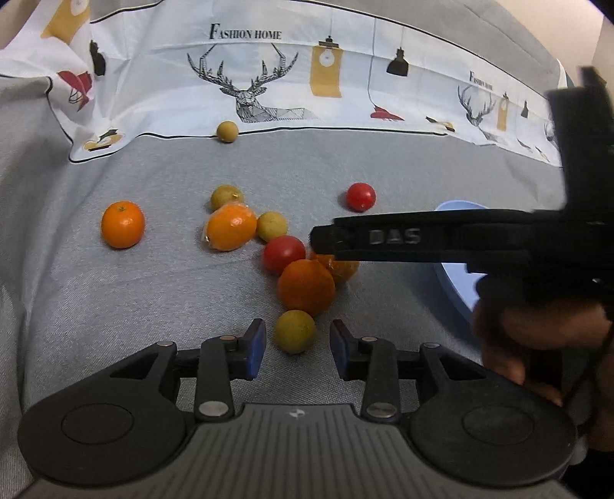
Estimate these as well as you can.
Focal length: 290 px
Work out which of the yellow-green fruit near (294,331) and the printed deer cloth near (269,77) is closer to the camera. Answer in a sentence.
In the depth comparison of the yellow-green fruit near (294,331) and the printed deer cloth near (269,77), the closer one is the yellow-green fruit.

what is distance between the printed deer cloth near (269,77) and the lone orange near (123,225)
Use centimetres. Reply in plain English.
Straight-line distance, the printed deer cloth near (269,77) to the lone orange near (123,225): 38.6 cm.

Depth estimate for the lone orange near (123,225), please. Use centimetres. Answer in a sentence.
From where the picture was taken, the lone orange near (123,225) is about 18.6 cm away.

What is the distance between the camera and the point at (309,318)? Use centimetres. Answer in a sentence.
From where the picture was taken, the point at (309,318) is about 17.8 cm away.

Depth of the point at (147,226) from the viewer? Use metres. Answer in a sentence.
In this image, the depth of the point at (147,226) is roughly 0.222 m.

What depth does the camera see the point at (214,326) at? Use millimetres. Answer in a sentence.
From where the picture was taken, the point at (214,326) is about 180 mm away.

